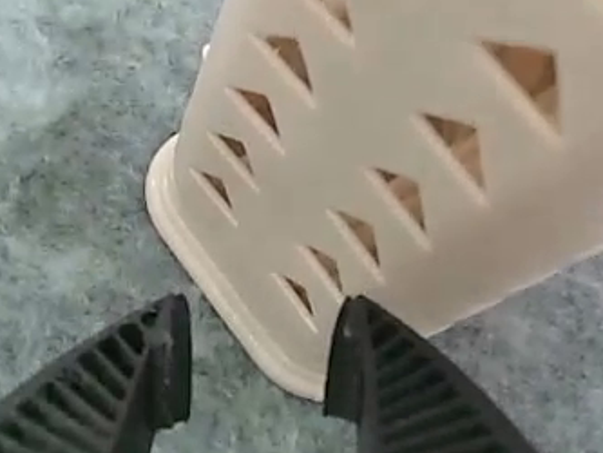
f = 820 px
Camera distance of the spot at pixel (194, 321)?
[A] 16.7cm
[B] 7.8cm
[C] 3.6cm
A
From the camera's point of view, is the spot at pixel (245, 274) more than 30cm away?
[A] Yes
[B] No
B
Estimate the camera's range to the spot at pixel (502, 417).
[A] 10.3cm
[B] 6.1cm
A
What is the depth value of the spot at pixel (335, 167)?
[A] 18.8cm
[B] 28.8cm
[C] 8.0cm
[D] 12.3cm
D
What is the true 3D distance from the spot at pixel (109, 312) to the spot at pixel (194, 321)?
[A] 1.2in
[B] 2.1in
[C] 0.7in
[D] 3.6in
C
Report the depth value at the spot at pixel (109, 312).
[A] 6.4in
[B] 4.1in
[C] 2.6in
A
